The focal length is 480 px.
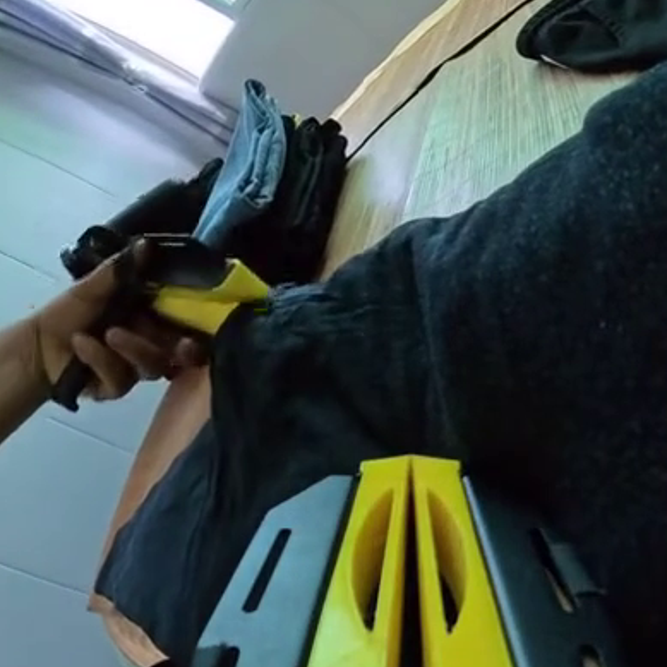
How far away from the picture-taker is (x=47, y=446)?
1.525 metres

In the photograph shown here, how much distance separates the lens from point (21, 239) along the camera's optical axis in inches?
70.17

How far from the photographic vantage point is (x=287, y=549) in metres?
0.085

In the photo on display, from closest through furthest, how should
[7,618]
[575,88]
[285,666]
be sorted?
[285,666] → [575,88] → [7,618]

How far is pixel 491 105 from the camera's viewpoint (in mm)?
404

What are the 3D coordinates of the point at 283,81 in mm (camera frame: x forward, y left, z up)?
(2022, 241, 1095)

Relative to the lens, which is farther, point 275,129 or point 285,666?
point 275,129

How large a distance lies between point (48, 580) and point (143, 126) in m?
2.027

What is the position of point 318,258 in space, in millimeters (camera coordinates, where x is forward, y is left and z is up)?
(587, 20, 90)

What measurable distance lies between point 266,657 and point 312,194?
600mm

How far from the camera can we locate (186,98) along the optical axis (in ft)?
7.345

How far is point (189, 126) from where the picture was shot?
7.572ft

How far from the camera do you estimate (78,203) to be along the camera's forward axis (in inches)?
77.80

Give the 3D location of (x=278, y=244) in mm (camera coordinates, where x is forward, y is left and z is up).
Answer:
(561, 63, 103)

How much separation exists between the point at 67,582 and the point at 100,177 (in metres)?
1.656

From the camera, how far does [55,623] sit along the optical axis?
4.162ft

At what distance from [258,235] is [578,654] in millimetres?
537

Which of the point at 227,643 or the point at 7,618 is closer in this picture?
the point at 227,643

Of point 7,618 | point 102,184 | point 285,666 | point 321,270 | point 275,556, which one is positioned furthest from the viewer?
point 102,184

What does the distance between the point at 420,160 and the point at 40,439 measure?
1.601m

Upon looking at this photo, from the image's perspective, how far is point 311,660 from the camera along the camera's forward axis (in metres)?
0.062

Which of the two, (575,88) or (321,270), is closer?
(575,88)

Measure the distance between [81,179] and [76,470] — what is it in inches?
49.52
